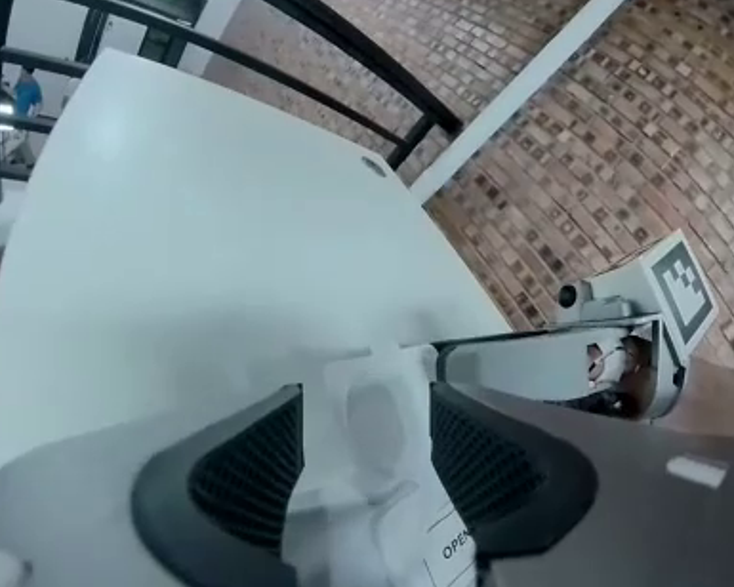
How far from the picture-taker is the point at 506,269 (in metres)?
1.10

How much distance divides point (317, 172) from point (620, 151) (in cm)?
111.8

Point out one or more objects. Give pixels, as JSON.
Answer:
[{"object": "small square label", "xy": [448, 544]}]

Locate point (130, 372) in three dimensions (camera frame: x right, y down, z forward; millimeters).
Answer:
(-121, 45, 125)

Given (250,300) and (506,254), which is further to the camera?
(506,254)

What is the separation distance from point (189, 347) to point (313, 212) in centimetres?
21.6

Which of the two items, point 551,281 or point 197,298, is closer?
point 197,298

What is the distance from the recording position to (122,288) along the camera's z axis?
0.14 m

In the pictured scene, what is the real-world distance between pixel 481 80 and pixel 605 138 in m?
0.63

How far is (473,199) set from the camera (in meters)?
1.17

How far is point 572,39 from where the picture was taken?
0.67 metres

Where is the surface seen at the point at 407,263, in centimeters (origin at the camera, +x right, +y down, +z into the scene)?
(5.5, -4.0, 39.1)

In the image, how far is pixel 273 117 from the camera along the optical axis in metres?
0.41

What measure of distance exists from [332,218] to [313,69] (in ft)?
7.65

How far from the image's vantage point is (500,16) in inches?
37.28

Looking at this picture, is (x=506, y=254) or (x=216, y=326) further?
(x=506, y=254)

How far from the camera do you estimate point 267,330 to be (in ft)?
0.65

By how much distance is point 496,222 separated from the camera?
111.1 centimetres
